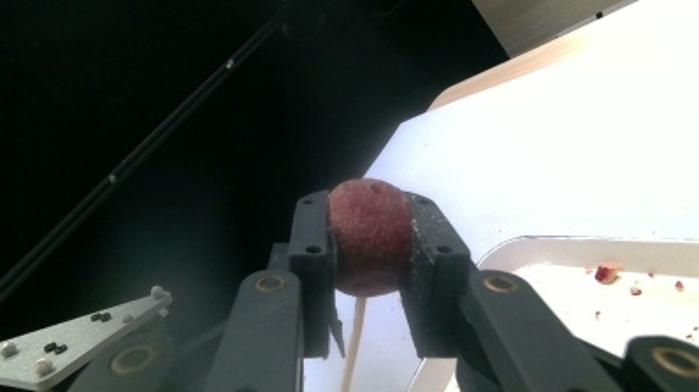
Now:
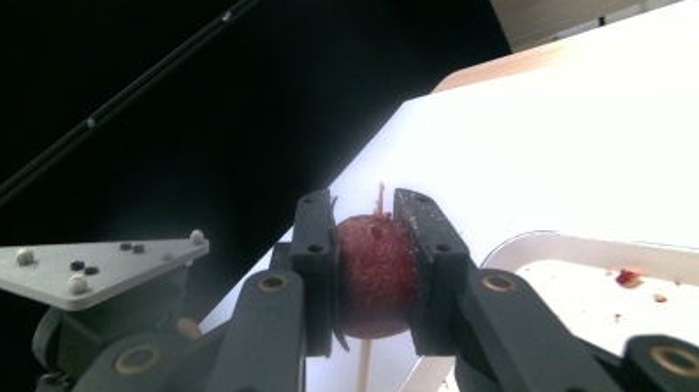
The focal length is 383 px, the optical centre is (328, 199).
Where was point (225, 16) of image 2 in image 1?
[228, 64]
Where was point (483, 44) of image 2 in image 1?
[480, 56]
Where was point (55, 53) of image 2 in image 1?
[76, 118]
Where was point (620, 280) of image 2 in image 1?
[598, 277]
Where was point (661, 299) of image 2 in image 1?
[636, 292]
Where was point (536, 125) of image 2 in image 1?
[519, 133]
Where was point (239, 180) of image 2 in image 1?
[257, 216]
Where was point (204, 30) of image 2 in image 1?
[210, 79]
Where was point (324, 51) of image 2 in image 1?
[325, 83]
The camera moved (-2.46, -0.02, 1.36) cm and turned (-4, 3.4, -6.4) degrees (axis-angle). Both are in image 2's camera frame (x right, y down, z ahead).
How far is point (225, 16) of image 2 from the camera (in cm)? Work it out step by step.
Same point in image 1: (228, 64)
Lens distortion: small
Without the rotation = (228, 64) rotated by (4, -3.4, 6.4) degrees = (218, 18)
Shift in x = 218 − 225 = -7 px, too small to triangulate
Estimated depth ≈ 119.6 cm
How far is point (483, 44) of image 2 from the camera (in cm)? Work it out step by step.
Same point in image 1: (480, 56)
Lens distortion: small
Without the rotation = (480, 56) rotated by (4, -3.4, 6.4) degrees = (474, 45)
Shift in x = 474 − 483 = -9 px, too small to triangulate
Estimated depth ≈ 132.1 cm
